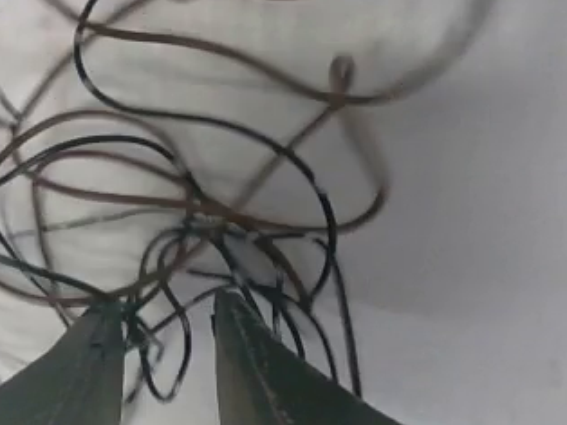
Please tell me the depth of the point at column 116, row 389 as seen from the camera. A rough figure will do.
That's 13 cm.
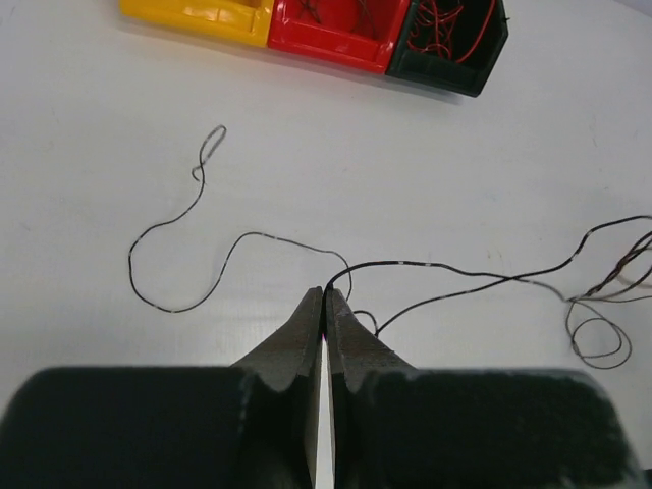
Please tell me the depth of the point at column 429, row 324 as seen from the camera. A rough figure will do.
That's 38 cm.
